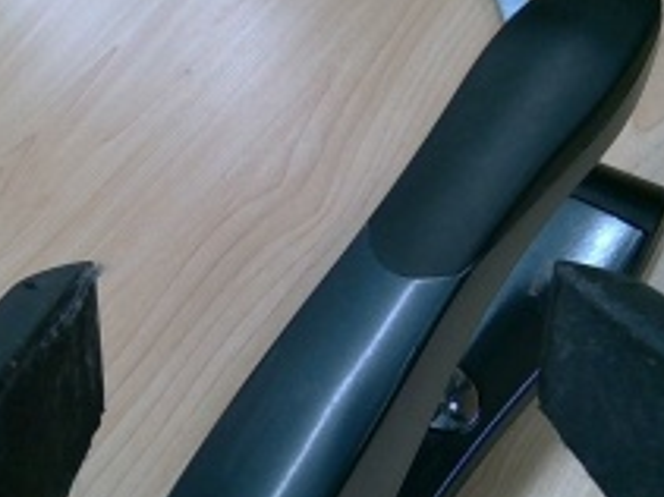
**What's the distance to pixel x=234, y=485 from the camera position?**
148 millimetres.

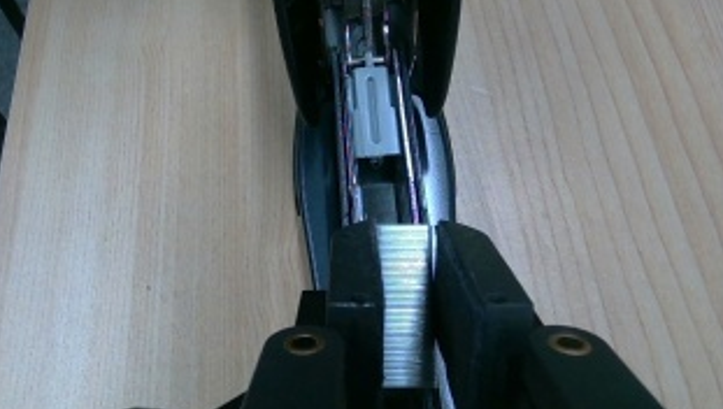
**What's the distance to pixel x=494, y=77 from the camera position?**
196 millimetres.

